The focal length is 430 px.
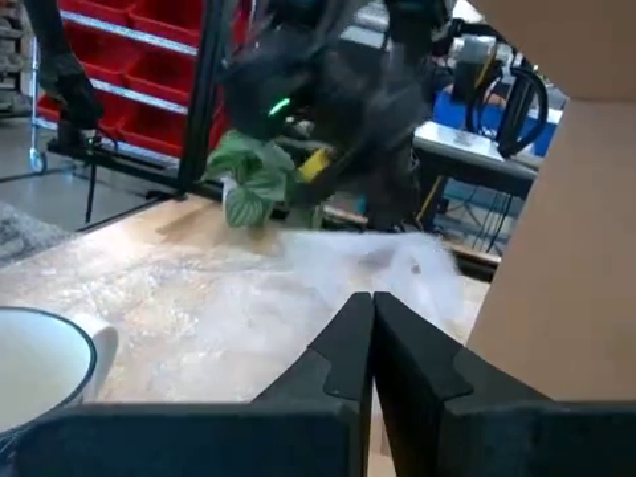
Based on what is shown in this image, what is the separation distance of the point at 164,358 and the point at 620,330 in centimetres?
32.9

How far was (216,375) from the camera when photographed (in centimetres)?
36.0

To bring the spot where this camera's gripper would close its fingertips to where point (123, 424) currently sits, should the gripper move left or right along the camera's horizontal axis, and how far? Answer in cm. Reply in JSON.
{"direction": "left", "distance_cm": 3.0}

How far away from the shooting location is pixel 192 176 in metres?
0.866

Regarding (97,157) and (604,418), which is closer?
(604,418)

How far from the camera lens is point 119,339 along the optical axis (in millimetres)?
385

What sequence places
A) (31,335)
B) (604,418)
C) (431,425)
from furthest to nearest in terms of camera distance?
1. (31,335)
2. (431,425)
3. (604,418)

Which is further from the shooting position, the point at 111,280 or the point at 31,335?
the point at 111,280

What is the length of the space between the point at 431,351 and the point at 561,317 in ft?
0.591

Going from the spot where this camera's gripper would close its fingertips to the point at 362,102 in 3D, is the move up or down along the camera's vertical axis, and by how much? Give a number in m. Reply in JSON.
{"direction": "up", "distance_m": 0.146}

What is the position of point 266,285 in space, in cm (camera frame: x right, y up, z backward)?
(-6.2, -5.8, -53.5)

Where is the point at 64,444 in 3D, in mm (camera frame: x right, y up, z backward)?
(-20, -17, -35)

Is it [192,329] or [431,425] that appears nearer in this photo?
[431,425]

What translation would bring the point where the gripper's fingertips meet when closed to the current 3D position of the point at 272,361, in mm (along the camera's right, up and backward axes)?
(-56, -92, -282)

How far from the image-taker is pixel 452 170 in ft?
4.595

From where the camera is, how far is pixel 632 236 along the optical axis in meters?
0.195

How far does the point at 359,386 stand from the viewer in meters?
0.061

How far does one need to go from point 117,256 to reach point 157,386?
258mm

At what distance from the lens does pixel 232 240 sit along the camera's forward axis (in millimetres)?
674

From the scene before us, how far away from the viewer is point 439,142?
1411mm

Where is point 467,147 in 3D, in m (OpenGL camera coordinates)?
(0.509, 0.310, -1.448)

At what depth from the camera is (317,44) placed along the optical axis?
1.238 ft

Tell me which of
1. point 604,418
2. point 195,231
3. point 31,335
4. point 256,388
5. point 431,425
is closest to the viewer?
point 604,418

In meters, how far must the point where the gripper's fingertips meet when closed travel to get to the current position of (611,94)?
0.188

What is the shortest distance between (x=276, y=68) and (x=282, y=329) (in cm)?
25.0

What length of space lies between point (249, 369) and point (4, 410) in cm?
21.3

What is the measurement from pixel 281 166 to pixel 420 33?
298 mm
